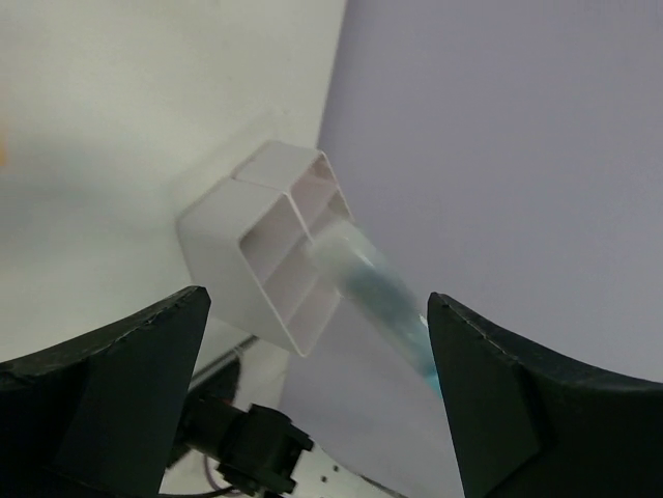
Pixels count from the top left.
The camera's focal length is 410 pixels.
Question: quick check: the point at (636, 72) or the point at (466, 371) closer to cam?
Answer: The point at (466, 371).

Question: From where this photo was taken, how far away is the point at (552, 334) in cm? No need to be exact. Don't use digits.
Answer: Sixty-two centimetres.

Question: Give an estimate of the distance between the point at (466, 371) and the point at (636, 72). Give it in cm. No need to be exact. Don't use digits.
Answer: Sixty-two centimetres.

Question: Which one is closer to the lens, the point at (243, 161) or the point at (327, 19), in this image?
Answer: The point at (243, 161).

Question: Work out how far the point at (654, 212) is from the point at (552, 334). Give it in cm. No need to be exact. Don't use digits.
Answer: Twenty-two centimetres.

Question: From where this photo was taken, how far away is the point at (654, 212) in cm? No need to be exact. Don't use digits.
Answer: Fifty-five centimetres.

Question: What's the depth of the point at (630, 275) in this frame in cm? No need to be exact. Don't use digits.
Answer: Fifty-seven centimetres.

